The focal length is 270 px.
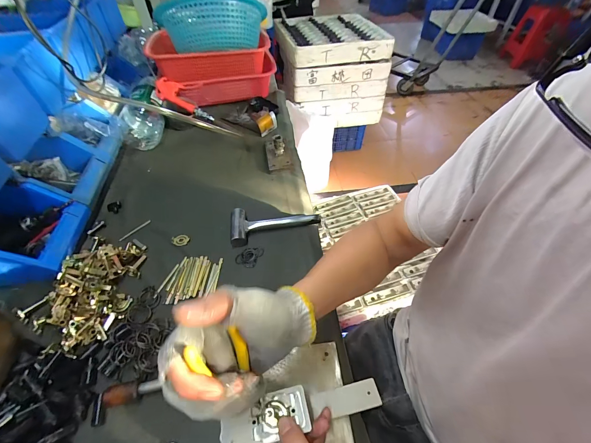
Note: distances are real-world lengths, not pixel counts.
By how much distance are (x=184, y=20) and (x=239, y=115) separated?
262mm

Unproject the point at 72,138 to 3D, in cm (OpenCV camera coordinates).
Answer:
(-49.1, -18.3, 59.9)

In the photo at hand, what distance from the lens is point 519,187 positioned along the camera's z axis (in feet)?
0.75

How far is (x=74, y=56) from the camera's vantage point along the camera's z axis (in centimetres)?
66.9

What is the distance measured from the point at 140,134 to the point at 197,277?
488mm

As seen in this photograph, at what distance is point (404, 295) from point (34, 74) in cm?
105.8

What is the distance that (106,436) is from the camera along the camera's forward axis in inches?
13.65

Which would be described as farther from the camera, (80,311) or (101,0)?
(101,0)

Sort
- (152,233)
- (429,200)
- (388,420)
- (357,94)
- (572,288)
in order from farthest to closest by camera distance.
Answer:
1. (357,94)
2. (152,233)
3. (388,420)
4. (429,200)
5. (572,288)

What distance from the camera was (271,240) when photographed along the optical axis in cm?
55.4

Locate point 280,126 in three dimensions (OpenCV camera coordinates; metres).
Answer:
(-0.045, -0.282, 0.806)

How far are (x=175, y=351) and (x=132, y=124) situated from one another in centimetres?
72.5

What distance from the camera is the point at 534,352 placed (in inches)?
8.80

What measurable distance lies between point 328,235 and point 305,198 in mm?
444

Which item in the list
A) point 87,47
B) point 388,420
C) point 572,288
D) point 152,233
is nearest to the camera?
point 572,288

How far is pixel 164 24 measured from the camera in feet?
2.41

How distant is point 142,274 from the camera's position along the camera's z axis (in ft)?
1.63

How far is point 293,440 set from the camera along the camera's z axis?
260mm

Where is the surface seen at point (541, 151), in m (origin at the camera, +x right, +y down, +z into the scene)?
(0.193, -0.055, 0.213)

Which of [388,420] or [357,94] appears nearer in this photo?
[388,420]

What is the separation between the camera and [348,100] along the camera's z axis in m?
1.60

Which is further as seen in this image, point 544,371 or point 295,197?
point 295,197

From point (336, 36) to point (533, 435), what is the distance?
1819mm
